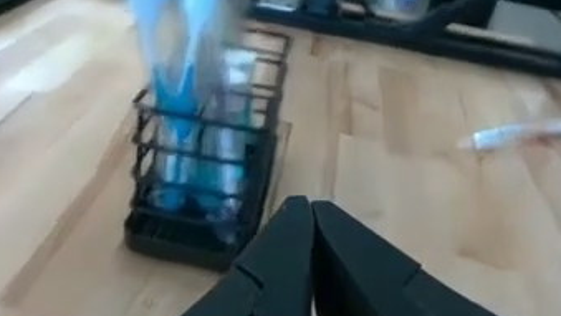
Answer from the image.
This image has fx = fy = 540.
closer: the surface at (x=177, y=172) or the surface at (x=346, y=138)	The surface at (x=177, y=172)
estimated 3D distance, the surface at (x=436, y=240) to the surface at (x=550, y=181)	17 cm
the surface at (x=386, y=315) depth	6 cm
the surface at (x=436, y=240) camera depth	38 cm
